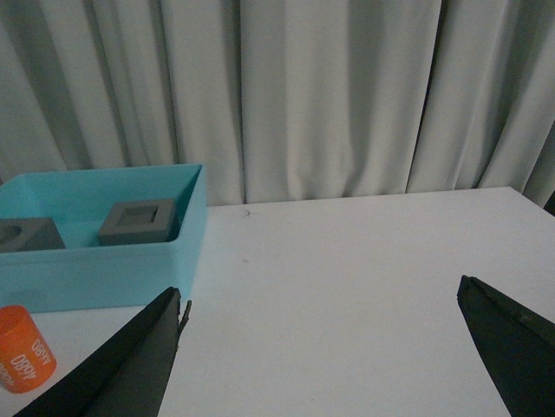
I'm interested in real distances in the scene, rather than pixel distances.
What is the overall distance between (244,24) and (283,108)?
5.29 inches

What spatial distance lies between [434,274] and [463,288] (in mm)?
433

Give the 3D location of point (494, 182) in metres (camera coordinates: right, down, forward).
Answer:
(0.441, -0.063, 0.697)

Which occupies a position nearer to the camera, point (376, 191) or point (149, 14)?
point (149, 14)

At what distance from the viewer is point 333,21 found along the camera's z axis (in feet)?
1.703

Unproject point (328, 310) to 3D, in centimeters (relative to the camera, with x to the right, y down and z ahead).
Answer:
(6.4, 12.5, 44.2)

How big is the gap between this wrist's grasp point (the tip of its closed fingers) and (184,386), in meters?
0.320

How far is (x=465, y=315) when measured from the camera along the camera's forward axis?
0.329ft

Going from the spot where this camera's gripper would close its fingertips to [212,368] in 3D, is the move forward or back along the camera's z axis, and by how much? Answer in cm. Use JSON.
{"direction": "forward", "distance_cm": 27.5}

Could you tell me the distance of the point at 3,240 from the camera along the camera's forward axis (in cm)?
45.8

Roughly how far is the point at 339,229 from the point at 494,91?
367 millimetres

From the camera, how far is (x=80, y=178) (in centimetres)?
59.3

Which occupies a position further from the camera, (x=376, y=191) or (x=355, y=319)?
(x=376, y=191)

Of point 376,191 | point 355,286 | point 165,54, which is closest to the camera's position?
point 355,286

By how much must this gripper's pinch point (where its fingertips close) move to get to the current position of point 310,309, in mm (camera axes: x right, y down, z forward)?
(34, 102, 344)

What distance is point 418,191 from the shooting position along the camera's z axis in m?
0.697

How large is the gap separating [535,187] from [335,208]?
42.4cm

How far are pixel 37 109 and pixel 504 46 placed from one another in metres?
0.766

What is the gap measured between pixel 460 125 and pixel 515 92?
10.9cm

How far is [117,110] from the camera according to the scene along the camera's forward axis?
0.573 m

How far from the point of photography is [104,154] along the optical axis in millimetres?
595

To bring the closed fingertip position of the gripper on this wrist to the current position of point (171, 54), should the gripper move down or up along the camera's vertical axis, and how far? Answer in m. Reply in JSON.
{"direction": "up", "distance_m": 0.259}

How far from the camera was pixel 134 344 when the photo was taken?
74mm

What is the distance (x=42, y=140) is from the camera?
1.883ft

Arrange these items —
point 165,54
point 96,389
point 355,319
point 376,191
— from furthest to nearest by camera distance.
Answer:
point 376,191, point 165,54, point 355,319, point 96,389

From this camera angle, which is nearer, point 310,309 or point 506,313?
point 506,313

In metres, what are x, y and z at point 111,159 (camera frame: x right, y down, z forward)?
(-0.293, -0.094, 0.604)
